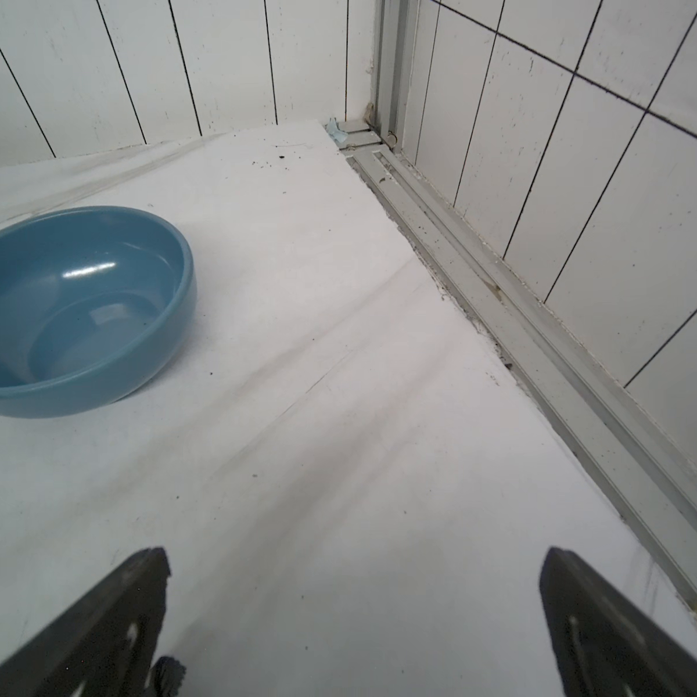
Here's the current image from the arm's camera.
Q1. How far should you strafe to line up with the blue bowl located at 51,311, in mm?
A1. 171 mm left.

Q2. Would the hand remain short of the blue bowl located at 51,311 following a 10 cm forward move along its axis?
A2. Yes.

